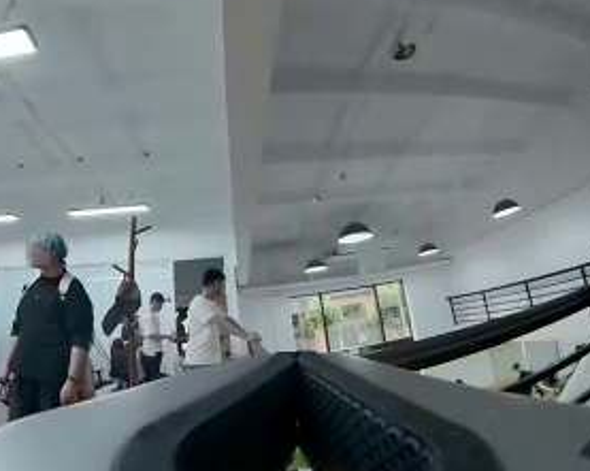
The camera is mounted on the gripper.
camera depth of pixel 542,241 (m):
5.37
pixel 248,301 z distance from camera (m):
6.56
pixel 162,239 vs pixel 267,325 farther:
pixel 267,325
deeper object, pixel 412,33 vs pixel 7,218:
pixel 7,218
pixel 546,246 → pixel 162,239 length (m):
7.05
